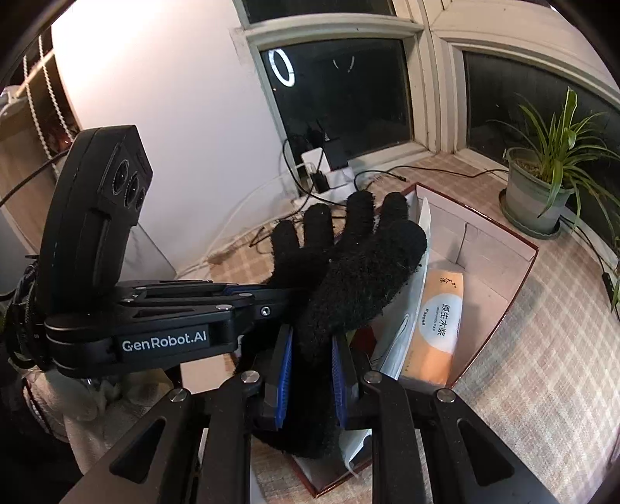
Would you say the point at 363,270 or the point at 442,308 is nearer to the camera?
the point at 363,270

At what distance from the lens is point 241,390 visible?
6.8cm

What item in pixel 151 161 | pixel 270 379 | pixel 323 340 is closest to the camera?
pixel 270 379

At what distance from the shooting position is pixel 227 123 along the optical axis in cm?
32.3

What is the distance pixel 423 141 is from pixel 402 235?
58.4 centimetres

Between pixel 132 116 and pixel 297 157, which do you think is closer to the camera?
pixel 132 116

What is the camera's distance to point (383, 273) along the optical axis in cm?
11.3

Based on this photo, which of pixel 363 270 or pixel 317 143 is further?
pixel 317 143

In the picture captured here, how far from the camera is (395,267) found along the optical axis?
0.382 feet

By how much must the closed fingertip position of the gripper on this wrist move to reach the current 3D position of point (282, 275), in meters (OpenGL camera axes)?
(-0.019, 0.032, -0.024)

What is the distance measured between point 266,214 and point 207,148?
0.181 metres

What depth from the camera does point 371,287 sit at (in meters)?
0.112

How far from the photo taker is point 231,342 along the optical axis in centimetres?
8.4

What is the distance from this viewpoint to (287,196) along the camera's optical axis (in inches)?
18.24

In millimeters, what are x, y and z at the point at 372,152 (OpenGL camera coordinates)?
(155, 294, -538)

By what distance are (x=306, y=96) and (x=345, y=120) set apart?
0.357 feet

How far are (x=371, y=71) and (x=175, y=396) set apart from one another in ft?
2.015

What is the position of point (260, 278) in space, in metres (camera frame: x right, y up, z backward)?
(-0.080, -0.016, -0.379)

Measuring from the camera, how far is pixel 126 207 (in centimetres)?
9.6

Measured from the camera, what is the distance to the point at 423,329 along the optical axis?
0.170 metres

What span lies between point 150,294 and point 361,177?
495 mm

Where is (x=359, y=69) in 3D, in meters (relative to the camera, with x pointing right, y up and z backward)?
(0.106, 0.435, -0.379)

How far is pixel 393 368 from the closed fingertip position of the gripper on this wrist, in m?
0.059

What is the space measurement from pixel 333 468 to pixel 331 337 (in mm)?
182

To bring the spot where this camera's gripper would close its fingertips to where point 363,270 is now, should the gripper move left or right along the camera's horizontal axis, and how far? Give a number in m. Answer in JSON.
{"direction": "right", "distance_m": 0.024}

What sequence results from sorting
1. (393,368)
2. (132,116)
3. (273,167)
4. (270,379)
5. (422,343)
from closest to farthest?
(270,379), (393,368), (422,343), (132,116), (273,167)

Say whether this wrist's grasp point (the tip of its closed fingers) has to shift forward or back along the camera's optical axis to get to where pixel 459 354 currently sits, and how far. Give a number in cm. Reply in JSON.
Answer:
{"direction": "forward", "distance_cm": 9.4}
